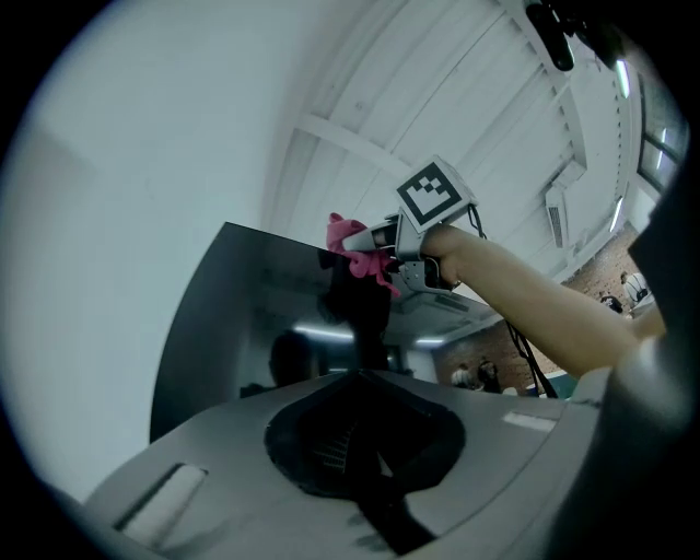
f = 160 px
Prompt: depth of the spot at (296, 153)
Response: 104.3 centimeters

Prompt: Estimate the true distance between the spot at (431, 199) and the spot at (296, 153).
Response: 136.3 centimeters

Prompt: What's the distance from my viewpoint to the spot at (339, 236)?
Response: 26.6 centimeters

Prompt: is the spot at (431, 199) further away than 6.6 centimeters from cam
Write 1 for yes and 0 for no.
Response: 1

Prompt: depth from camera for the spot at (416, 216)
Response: 16.4 centimeters

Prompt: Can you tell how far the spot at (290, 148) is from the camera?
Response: 100.2 centimeters

